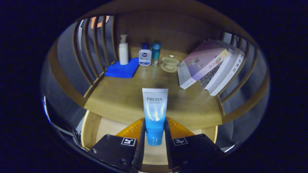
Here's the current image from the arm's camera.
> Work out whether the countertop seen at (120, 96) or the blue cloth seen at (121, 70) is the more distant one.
The blue cloth.
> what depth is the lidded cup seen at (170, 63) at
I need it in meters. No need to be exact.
Its depth is about 0.31 meters.
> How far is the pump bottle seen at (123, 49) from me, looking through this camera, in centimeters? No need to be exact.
The depth is 29 centimeters.
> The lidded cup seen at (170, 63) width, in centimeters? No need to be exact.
I'd estimate 7 centimeters.
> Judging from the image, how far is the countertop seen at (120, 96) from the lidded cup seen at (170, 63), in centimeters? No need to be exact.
Straight line: 24 centimeters.
